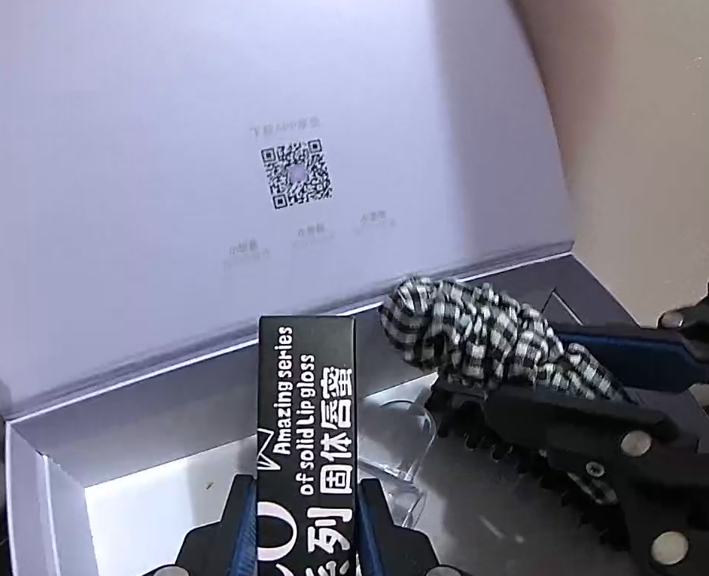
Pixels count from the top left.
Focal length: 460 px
I'd like to know which is nearer the camera: point (339,107) or point (50,391).
point (50,391)
Compare the depth of point (384,245) and point (288,412). Which is farther?
point (384,245)
How far is point (384,245) to point (50,391), in centimetres?
11.4 cm
Give the depth of point (8,266) relative to the camera. Use centimetres.
10.6 cm
Can you tell how far point (394,74) is from the camera, in centimetres?
14.5 cm
